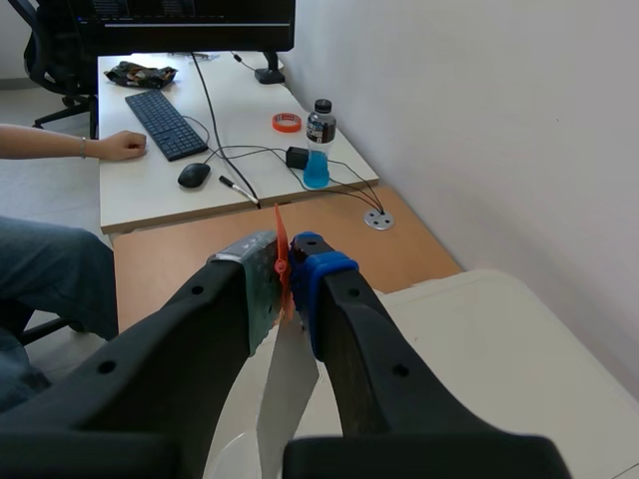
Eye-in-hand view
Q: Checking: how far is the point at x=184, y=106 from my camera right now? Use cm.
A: approximately 124.7cm
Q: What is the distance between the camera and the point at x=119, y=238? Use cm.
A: approximately 83.4cm
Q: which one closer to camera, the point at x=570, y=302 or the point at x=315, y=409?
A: the point at x=315, y=409
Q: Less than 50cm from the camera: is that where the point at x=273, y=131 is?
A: no
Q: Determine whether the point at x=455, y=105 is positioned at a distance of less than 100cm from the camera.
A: yes
